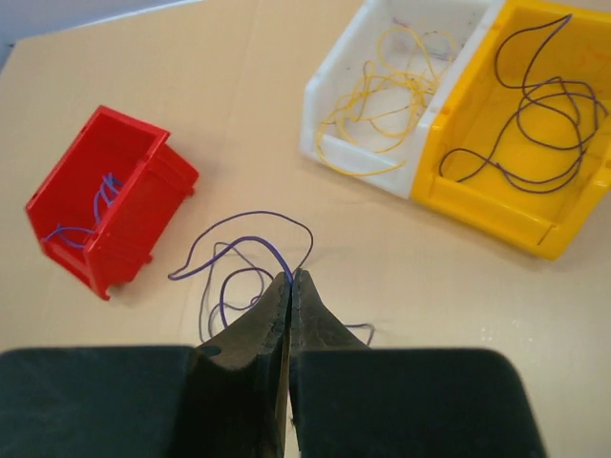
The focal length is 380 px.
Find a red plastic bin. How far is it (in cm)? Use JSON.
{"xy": [119, 145], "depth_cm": 44.9}
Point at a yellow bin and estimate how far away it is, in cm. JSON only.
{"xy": [484, 104], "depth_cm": 35.7}
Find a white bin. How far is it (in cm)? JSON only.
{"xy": [465, 19], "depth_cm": 33.6}
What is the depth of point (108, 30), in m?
0.616
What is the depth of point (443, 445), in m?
0.029
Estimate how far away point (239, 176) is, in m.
0.424
